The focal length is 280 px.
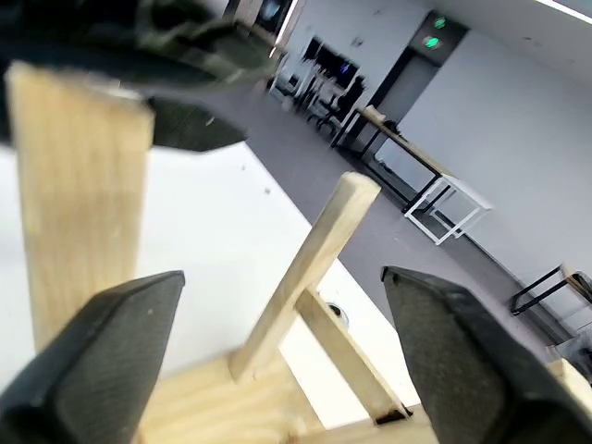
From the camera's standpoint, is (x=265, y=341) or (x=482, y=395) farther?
(x=265, y=341)

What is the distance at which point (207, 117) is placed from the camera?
0.15 meters

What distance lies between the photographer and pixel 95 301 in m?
0.07

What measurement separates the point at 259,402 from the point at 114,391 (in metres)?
0.24

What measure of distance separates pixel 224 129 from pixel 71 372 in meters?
0.14

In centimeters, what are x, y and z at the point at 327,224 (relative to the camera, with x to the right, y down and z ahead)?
(2.3, -1.3, 18.7)

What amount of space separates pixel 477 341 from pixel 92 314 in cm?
8.2

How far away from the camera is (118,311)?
64 millimetres

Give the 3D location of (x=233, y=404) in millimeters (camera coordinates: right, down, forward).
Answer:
(-55, 148, 259)

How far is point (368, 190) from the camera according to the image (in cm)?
17.6

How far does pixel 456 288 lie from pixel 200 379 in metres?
0.26

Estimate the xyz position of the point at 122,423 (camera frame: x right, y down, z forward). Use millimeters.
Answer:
(-39, 41, 64)

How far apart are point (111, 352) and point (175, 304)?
3.3cm

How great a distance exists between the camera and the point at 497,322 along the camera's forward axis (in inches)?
2.40

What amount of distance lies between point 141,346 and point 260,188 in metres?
0.53

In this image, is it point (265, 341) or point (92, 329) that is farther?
point (265, 341)

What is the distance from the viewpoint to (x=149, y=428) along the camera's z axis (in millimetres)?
218

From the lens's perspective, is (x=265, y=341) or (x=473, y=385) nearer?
(x=473, y=385)

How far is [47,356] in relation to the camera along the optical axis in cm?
5.3

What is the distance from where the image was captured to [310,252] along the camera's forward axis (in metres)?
0.20

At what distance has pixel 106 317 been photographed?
0.06 m
